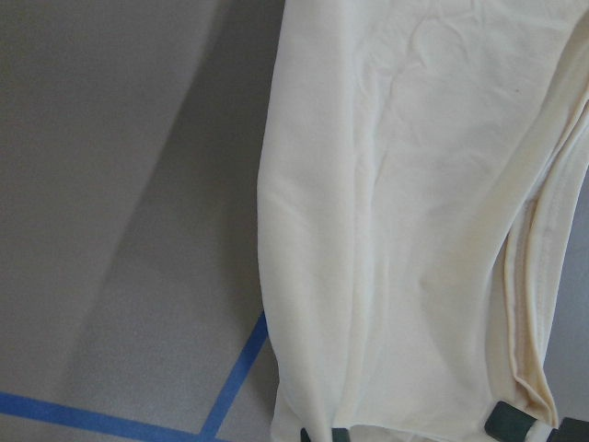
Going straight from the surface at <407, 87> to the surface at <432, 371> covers 166mm.
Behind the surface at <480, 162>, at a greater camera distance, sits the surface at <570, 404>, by 101mm.
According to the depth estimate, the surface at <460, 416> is 261mm from the camera.
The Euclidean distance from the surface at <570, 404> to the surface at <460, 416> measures 177mm.
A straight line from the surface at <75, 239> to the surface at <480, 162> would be 231mm long.
